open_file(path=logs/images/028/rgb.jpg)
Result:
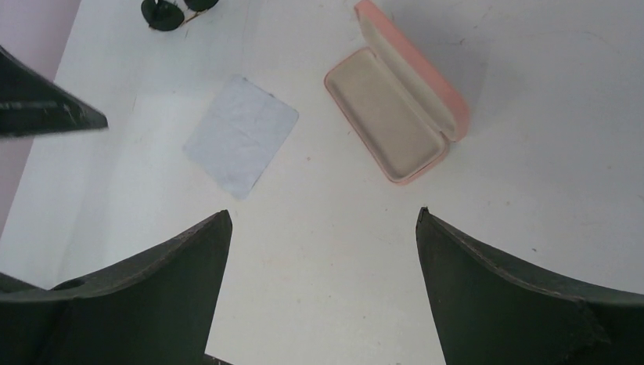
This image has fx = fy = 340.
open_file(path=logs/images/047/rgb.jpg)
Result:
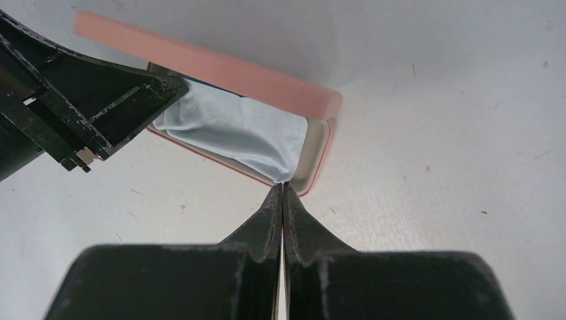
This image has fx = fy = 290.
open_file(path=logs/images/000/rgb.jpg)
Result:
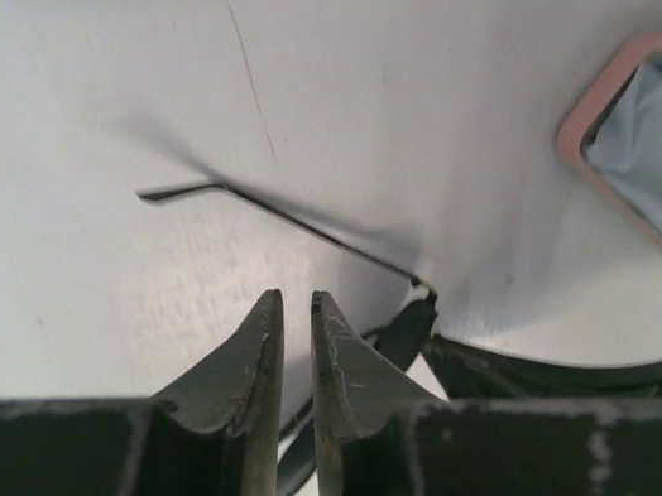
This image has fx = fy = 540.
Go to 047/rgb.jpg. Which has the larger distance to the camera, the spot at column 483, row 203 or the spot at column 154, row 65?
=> The spot at column 154, row 65
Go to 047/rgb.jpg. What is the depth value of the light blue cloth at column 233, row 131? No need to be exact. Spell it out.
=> Twenty-three centimetres
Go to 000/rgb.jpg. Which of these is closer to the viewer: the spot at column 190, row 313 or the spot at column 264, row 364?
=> The spot at column 264, row 364
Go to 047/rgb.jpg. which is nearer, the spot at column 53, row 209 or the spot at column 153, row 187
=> The spot at column 153, row 187
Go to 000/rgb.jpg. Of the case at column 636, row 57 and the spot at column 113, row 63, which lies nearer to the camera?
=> The spot at column 113, row 63
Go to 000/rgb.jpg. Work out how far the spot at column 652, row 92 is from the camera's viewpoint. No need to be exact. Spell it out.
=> Twenty-seven centimetres
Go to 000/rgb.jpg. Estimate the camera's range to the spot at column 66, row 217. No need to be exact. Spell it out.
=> Twenty-one centimetres
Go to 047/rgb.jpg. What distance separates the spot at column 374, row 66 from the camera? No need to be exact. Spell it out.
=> Nineteen centimetres
